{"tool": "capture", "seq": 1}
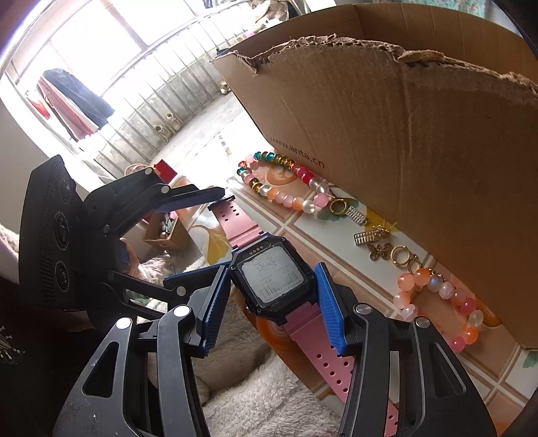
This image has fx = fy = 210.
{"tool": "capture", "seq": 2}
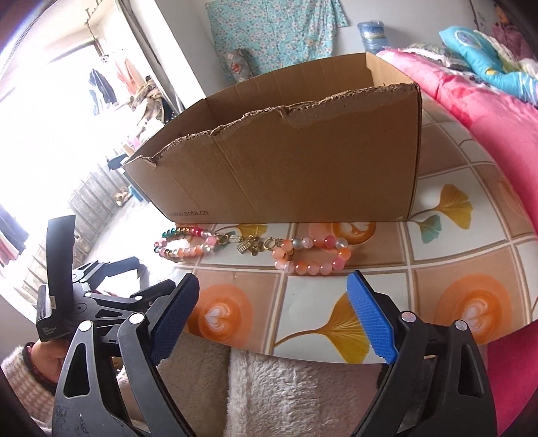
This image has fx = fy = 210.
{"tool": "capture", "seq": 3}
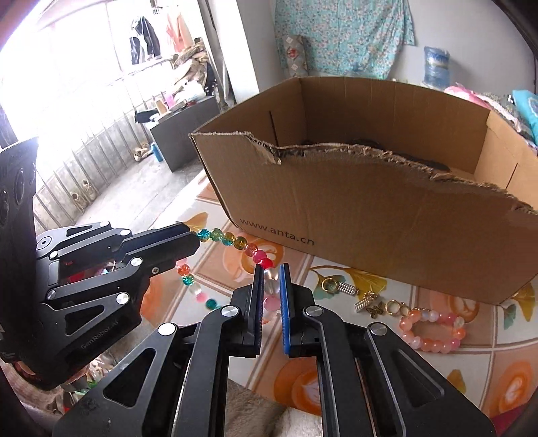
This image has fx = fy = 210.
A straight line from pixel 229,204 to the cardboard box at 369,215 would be 123 mm long.
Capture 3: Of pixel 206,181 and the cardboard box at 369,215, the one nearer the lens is the cardboard box at 369,215.
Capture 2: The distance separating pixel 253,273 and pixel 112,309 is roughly 138 mm.
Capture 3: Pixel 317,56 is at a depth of 1513 mm.
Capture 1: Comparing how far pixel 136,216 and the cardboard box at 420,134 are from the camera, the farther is pixel 136,216.
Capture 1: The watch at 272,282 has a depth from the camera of 125 mm.
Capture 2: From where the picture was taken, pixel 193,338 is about 147 mm away.
